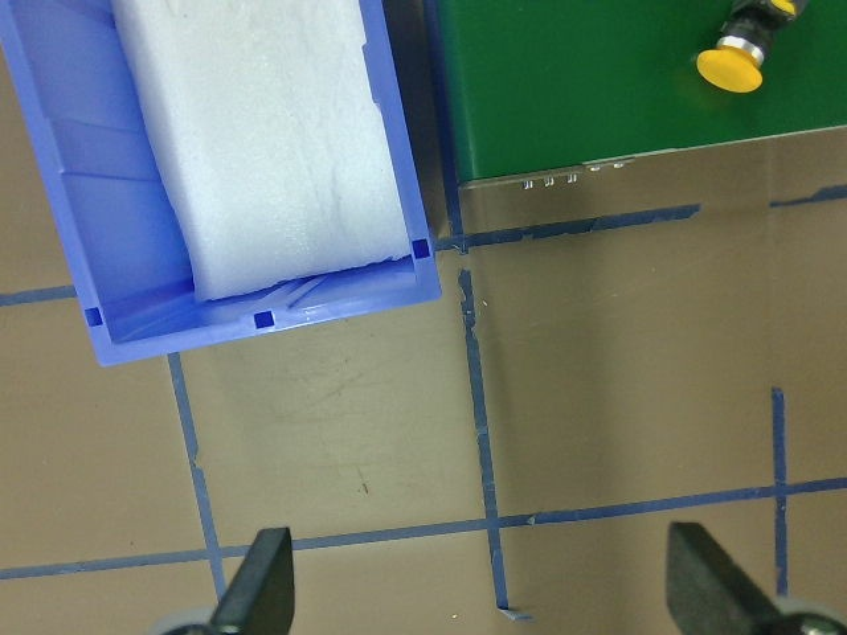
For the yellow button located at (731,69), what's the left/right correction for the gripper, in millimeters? right 162
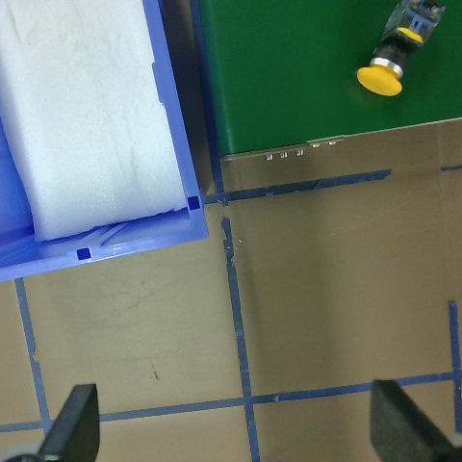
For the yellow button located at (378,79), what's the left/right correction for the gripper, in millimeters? right 139
